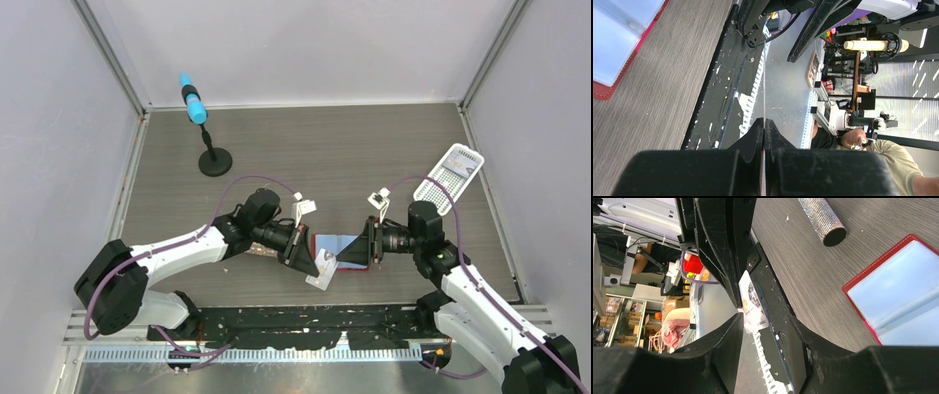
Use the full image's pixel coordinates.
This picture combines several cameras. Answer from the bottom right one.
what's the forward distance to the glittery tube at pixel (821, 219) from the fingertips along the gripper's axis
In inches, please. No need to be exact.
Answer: 7 in.
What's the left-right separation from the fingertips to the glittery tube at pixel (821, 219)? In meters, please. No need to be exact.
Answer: 0.09 m to the right.
